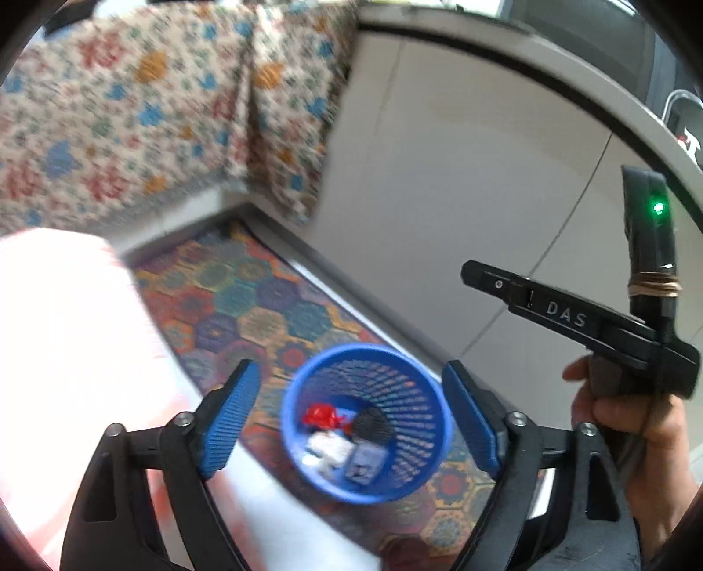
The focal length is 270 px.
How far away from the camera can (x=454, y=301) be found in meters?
0.60

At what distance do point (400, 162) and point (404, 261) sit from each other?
0.24 meters

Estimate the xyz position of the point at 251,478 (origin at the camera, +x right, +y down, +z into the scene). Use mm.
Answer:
(-208, 398, 440)

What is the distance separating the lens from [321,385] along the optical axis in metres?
0.49

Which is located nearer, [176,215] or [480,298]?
[480,298]

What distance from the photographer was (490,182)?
1.395 ft

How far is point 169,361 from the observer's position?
57.6 centimetres

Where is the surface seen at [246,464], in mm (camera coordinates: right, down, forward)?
(-222, 374, 461)

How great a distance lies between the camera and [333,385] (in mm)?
520

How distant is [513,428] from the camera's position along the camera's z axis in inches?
2.55

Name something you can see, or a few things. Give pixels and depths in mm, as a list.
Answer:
- blue basket (422,475): 328 mm

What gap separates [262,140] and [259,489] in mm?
877

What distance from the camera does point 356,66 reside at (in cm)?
45.7

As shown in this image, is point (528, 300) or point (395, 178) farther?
point (395, 178)

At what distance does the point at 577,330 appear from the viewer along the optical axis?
98 millimetres

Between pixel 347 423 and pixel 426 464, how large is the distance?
0.23 metres

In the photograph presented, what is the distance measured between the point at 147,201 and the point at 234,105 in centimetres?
38.3
